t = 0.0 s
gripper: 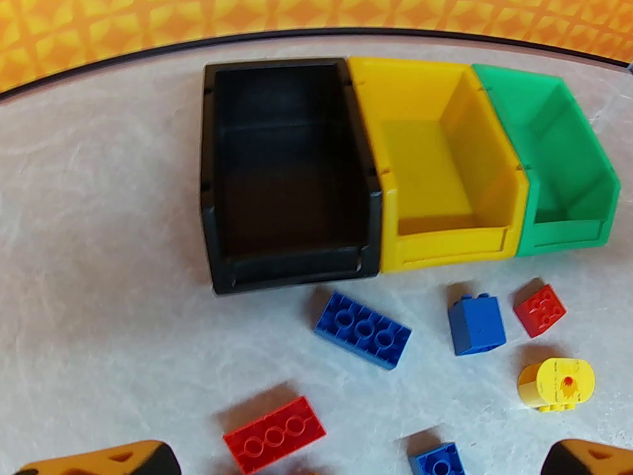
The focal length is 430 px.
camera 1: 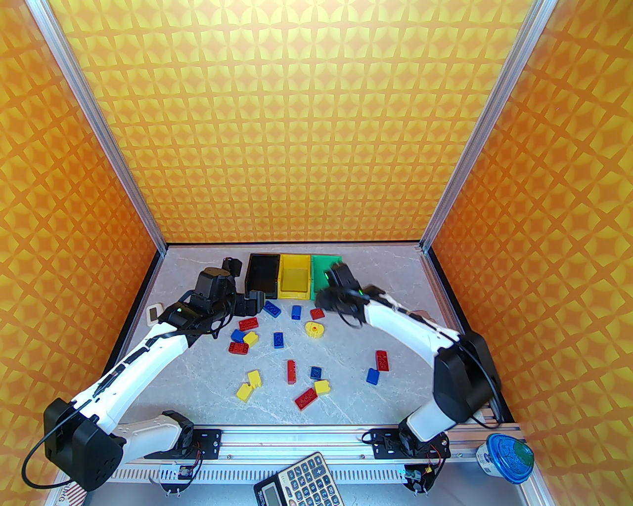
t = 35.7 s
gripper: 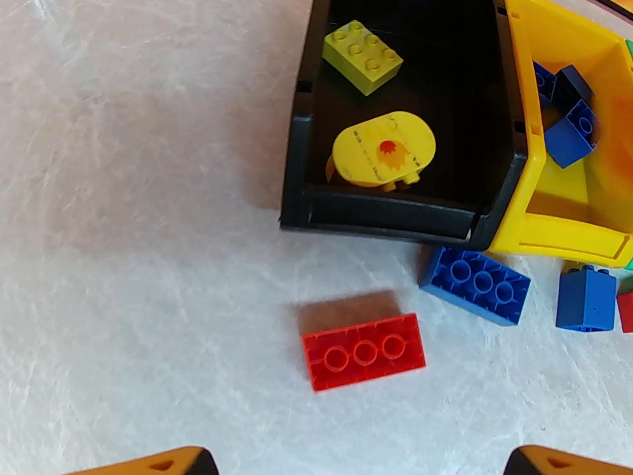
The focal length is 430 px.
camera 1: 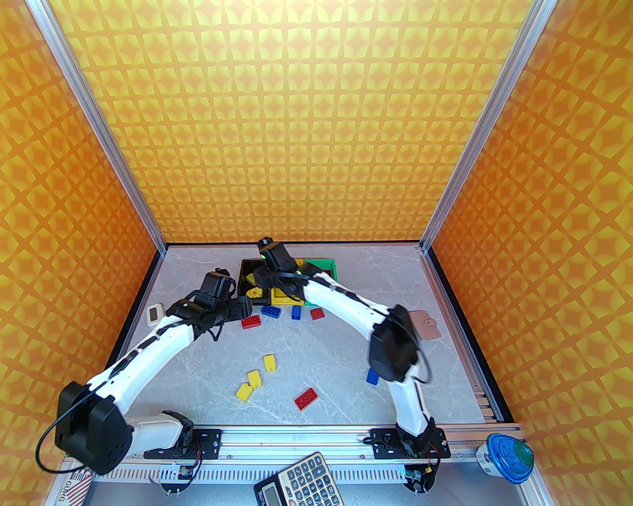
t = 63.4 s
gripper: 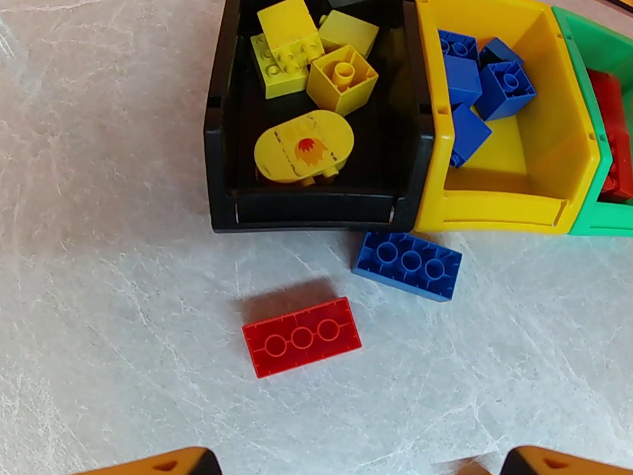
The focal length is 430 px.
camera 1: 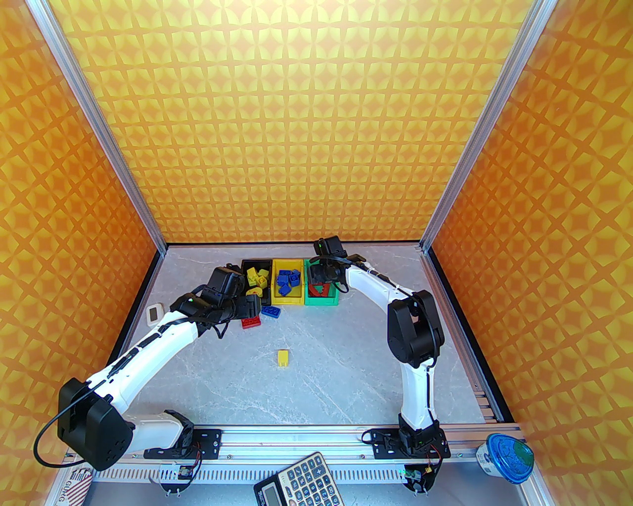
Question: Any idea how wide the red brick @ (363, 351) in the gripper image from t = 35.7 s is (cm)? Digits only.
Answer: 3.2

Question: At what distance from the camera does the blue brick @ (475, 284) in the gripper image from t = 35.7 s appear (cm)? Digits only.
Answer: 25.5

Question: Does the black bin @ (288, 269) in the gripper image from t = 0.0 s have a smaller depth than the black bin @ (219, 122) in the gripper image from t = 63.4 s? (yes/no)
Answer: No.

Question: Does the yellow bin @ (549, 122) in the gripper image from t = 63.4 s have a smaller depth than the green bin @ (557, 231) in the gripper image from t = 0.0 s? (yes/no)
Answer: Yes.

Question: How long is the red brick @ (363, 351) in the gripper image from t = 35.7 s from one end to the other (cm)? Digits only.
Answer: 6.5

